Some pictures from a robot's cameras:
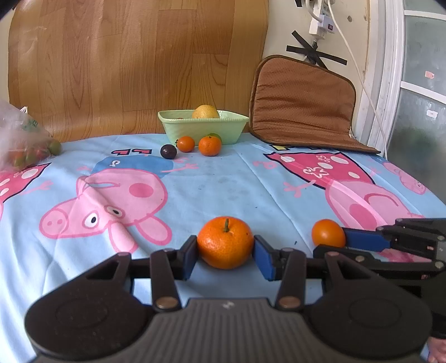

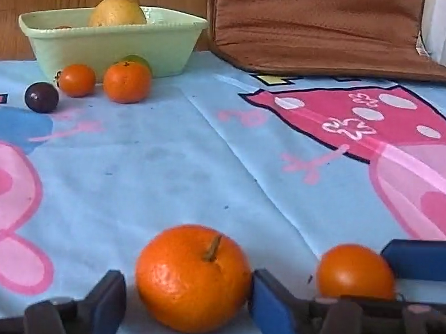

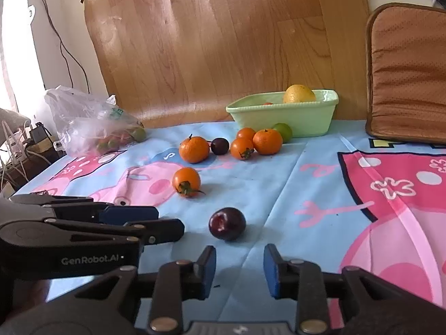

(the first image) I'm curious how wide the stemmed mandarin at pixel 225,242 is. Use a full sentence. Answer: The true width of the stemmed mandarin at pixel 225,242 is 3.8 centimetres.
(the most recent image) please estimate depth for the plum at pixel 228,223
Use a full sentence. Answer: The z-distance from the camera to the plum at pixel 228,223 is 17.8 centimetres.
